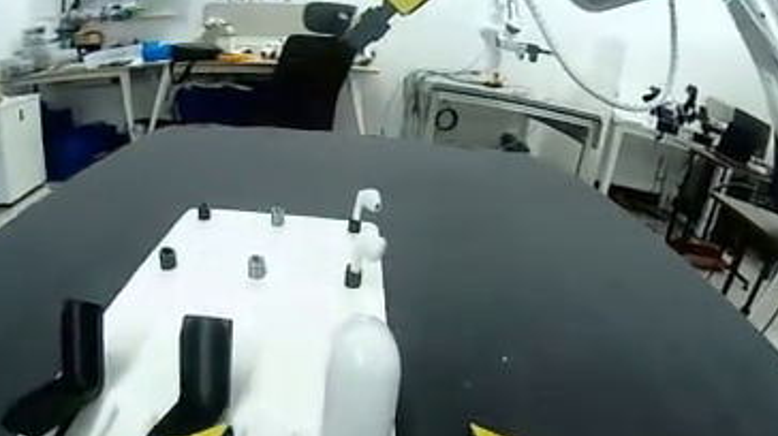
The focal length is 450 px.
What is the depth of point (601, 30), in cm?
261.5
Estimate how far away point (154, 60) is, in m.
2.347
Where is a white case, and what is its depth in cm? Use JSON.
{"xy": [358, 383], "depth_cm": 12.9}
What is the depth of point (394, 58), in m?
2.794
